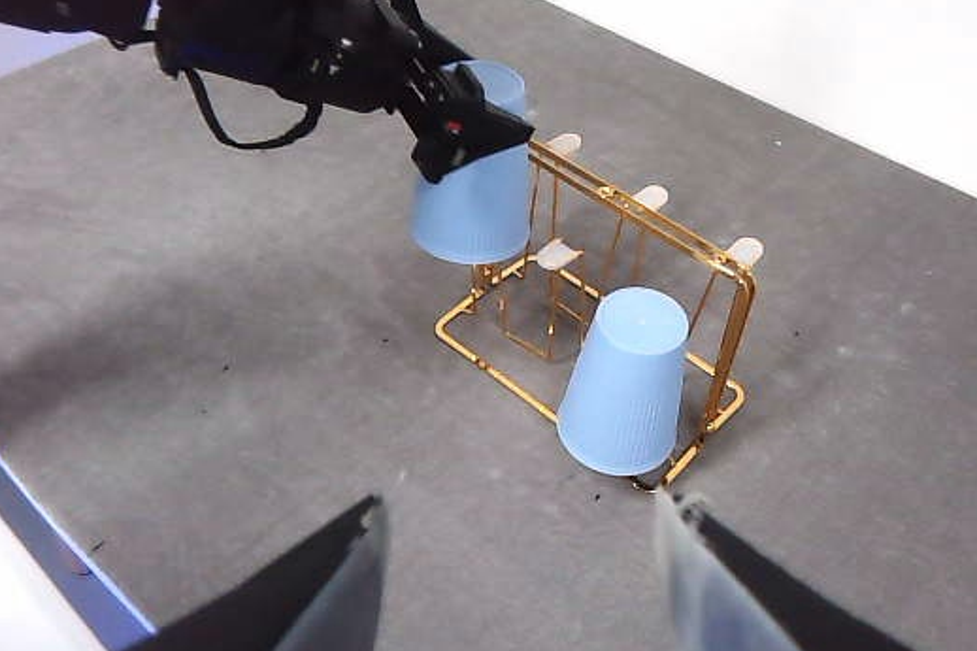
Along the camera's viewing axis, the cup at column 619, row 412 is 52 centimetres out.
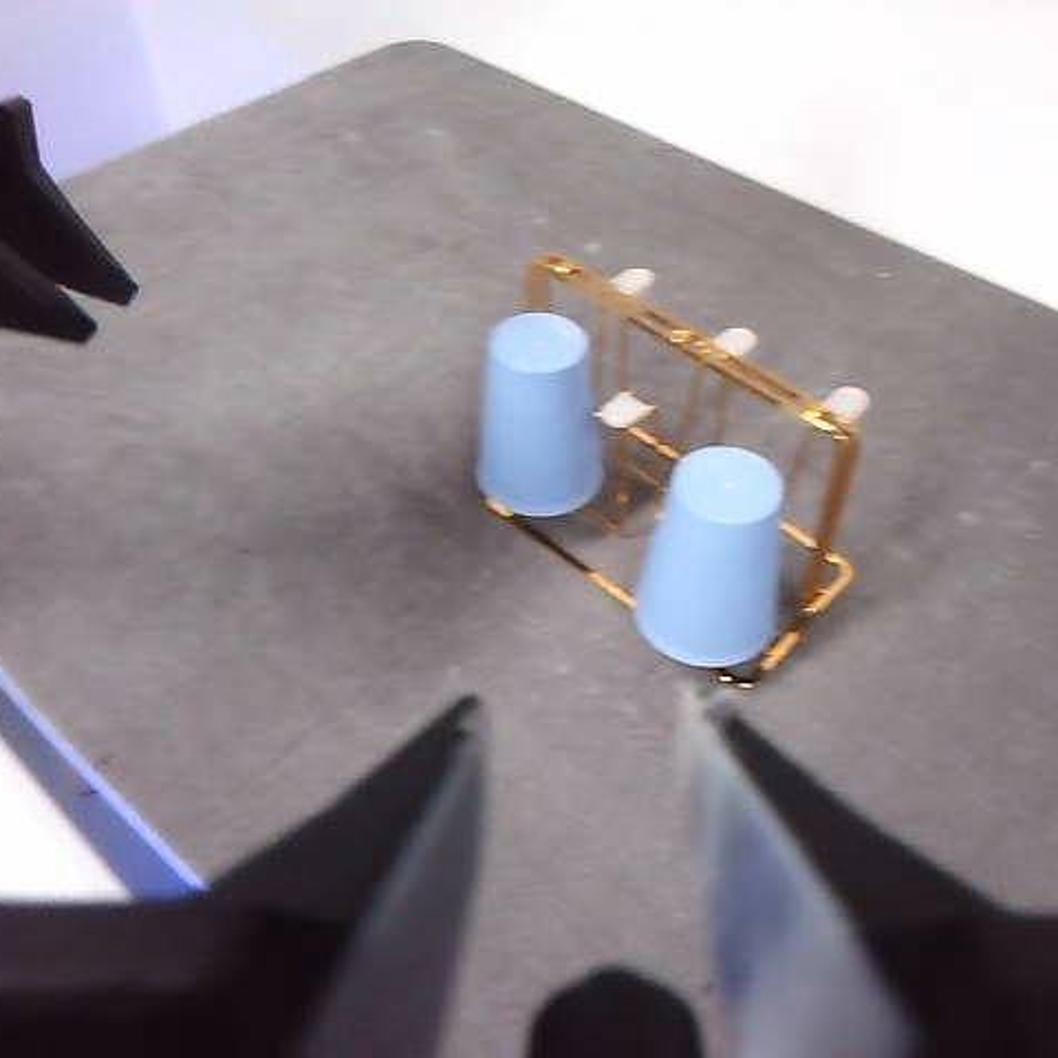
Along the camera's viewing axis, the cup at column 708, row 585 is 52 centimetres out.
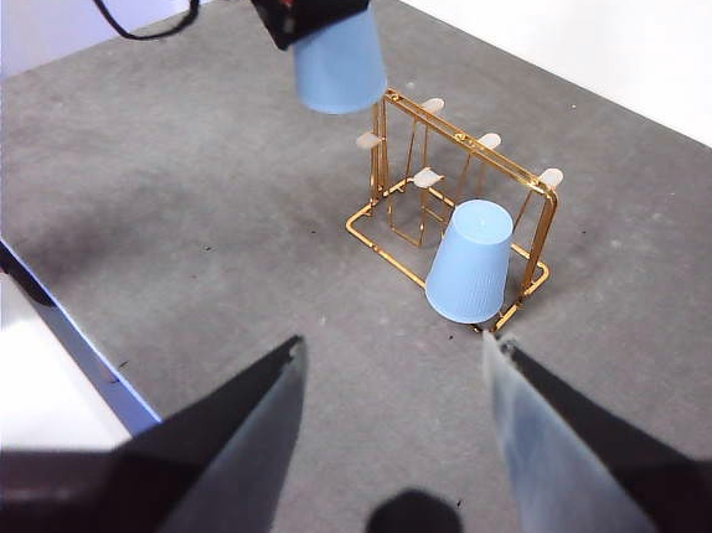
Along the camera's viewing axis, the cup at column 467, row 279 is 52 centimetres out.
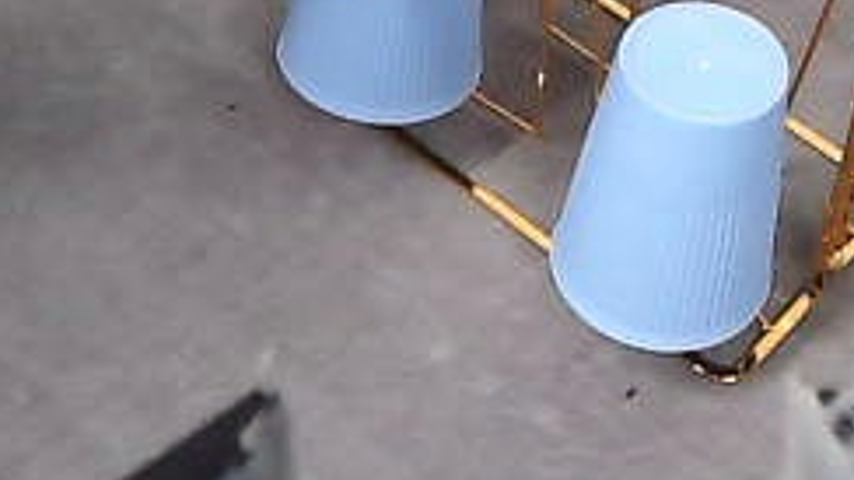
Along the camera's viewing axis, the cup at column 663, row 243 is 52 centimetres out.
